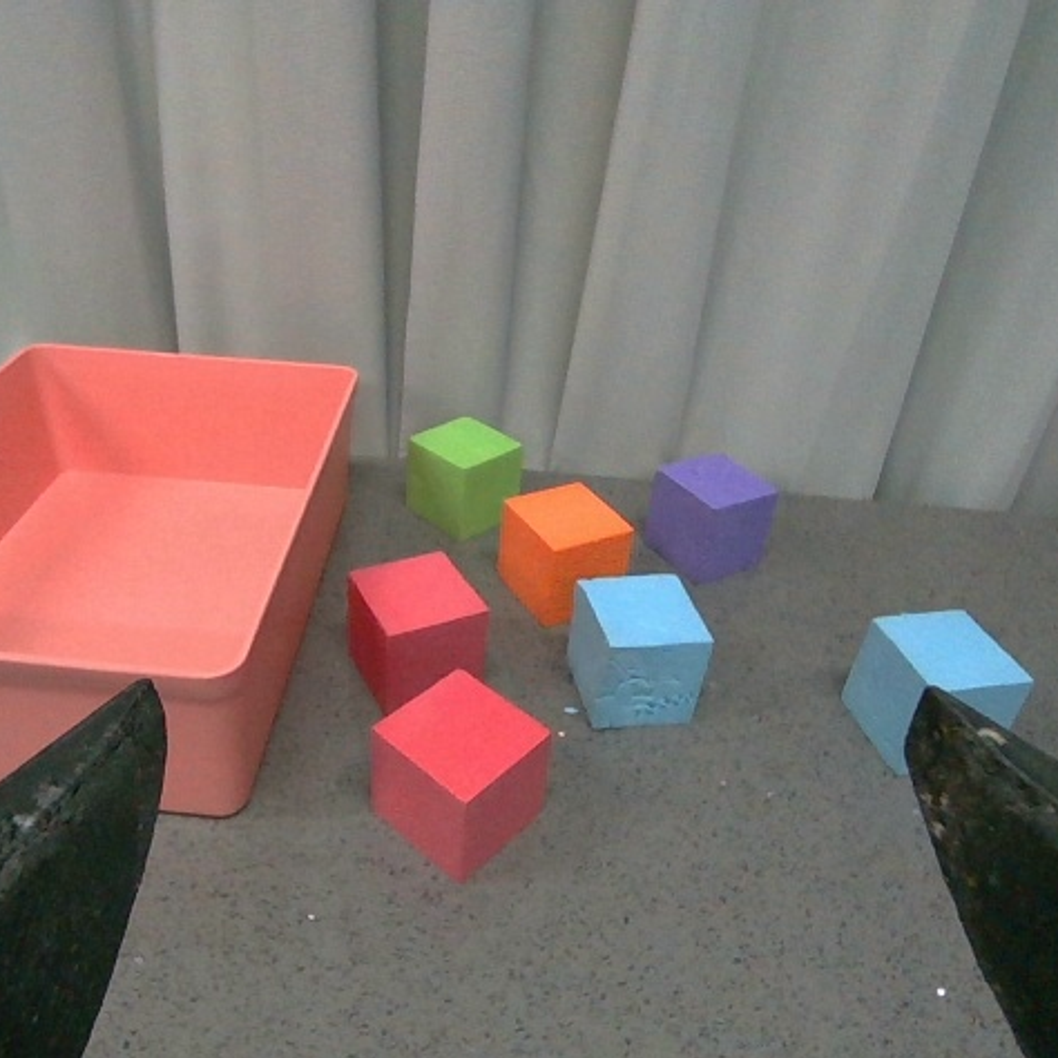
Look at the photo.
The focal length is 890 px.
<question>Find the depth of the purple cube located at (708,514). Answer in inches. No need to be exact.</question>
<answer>23in</answer>
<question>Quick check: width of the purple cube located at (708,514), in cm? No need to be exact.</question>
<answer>8cm</answer>
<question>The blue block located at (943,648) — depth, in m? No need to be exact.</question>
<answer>0.47m</answer>
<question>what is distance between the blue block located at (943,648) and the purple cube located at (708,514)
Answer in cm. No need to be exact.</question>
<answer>16cm</answer>
